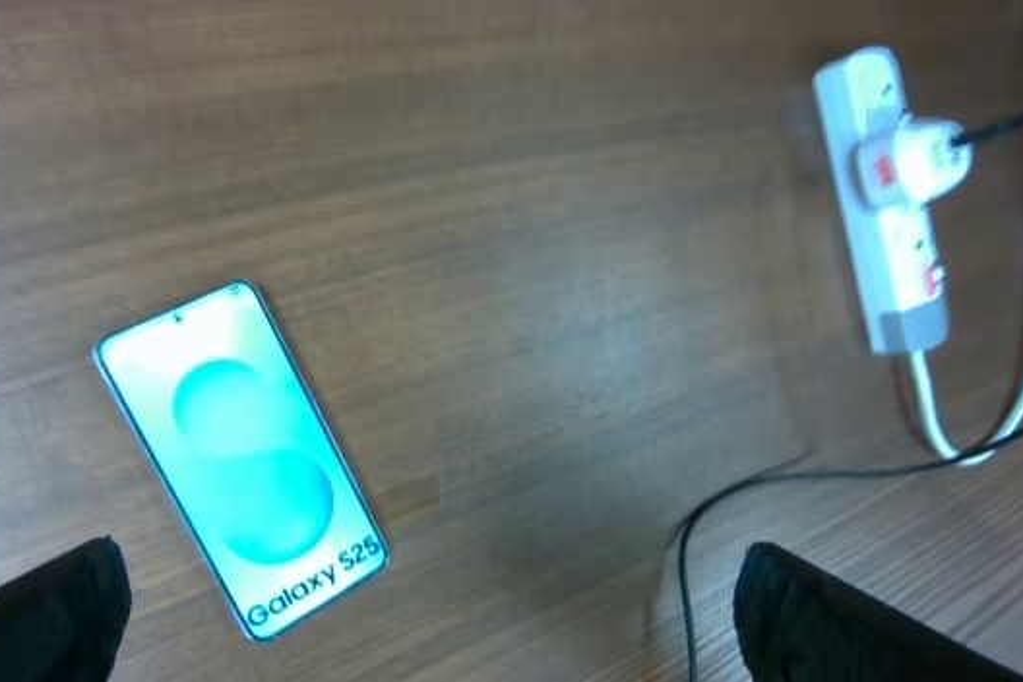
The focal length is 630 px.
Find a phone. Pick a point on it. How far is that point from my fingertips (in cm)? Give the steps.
Where the fingertips would meet: at (434, 573), depth ≈ 9.5 cm
Phone: at (217, 403), depth ≈ 26.4 cm
Ahead = object depth − fingertip depth = 26.4 − 9.5 = 16.9 cm
Right of the fingertips ≈ -9.3 cm
Down from the fingertips ≈ -1.1 cm
Total distance = √(ahead² + right² + down²) = √(16.9² + (-9.3)² + (-1.1)²) = 19.3 cm
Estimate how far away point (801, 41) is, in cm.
42.1
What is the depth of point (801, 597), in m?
0.079
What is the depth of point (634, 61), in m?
0.366
